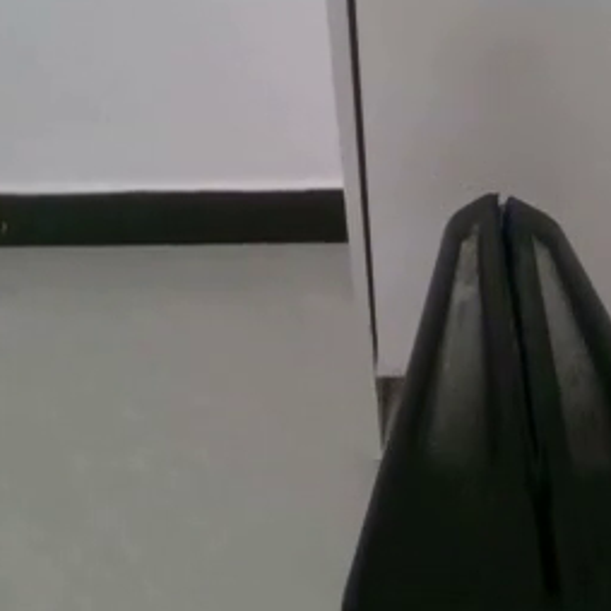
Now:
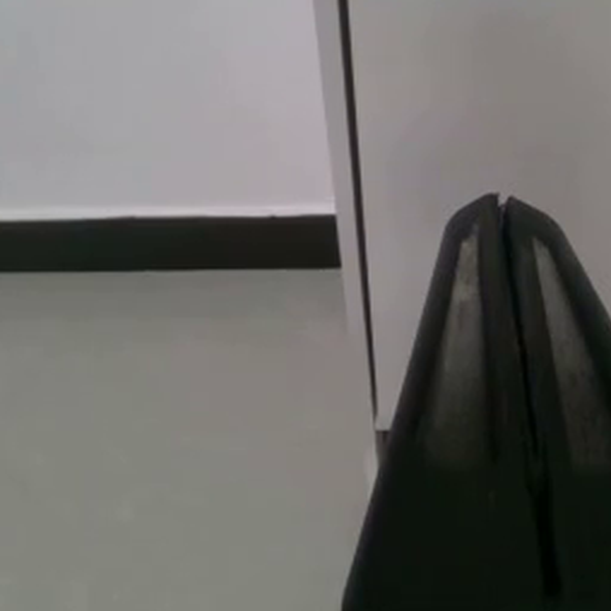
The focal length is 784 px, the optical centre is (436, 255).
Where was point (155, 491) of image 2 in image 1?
[166, 448]
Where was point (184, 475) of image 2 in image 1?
[194, 432]
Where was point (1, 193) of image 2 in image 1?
[20, 168]
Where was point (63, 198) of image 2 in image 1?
[79, 173]
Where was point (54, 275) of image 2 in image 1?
[68, 250]
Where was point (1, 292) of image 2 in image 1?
[17, 265]
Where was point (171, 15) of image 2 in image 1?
out of view
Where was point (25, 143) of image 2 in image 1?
[45, 119]
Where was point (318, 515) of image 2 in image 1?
[322, 469]
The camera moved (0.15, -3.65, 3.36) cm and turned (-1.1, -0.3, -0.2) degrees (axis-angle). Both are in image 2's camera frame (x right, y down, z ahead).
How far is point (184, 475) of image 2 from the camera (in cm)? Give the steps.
Same point in image 1: (194, 432)
Lens distortion: small
With the camera's turn undone = (194, 432) rotated by (1.1, 0.3, 0.2) degrees = (199, 415)
Parallax in y = 415 − 475 = -60 px
Pixels from centre = 415 − 255 = 160 px
Depth = (focal length × move down − pixels from centre × move ahead) / parallax = (784 × (-3.65) − 160 × 3.36) / (-60) = (-2861.6 − 537.6) / (-60) = -3399.2 / (-60) = 56.7 cm
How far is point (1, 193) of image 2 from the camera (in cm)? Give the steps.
Same point in image 1: (20, 168)
Lens distortion: small
With the camera's turn undone = (20, 168) rotated by (1.1, 0.3, 0.2) degrees = (25, 152)
Parallax in y = 152 − 193 = -41 px
Pixels from centre = 152 − 255 = -103 px
Depth = (focal length × move down − pixels from centre × move ahead) / parallax = (784 × (-3.65) − (-103) × 3.36) / (-41) = (-2861.6 − (-346.08)) / (-41) = -2515.52 / (-41) = 61.4 cm
